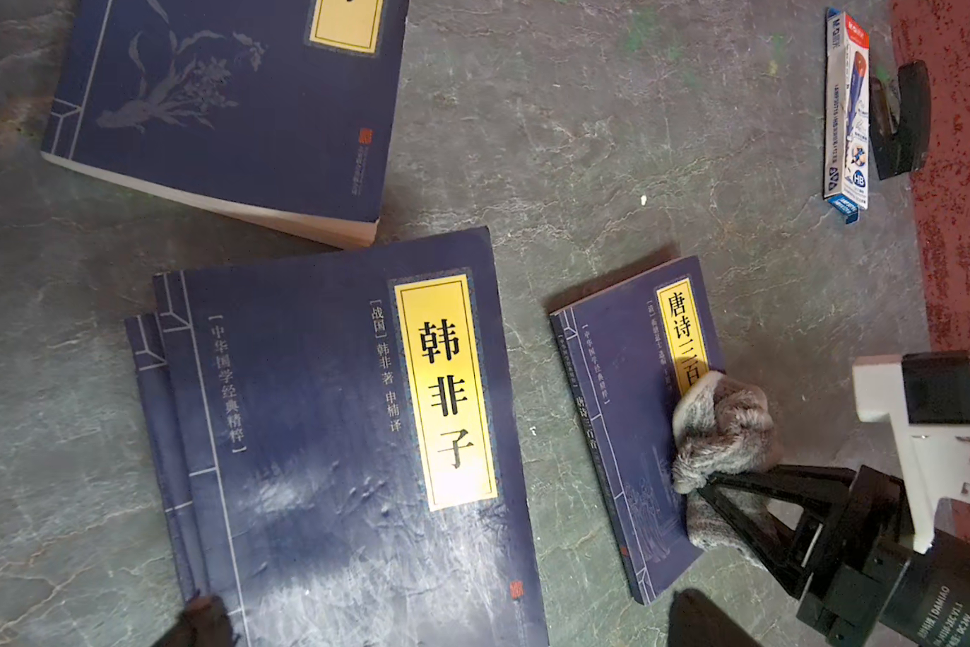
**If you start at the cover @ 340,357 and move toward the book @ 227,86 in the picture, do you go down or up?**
up

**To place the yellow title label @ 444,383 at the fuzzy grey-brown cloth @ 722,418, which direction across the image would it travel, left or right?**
right

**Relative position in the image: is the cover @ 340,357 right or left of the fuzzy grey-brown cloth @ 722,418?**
left

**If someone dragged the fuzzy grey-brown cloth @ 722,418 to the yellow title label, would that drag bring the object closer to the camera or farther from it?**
closer

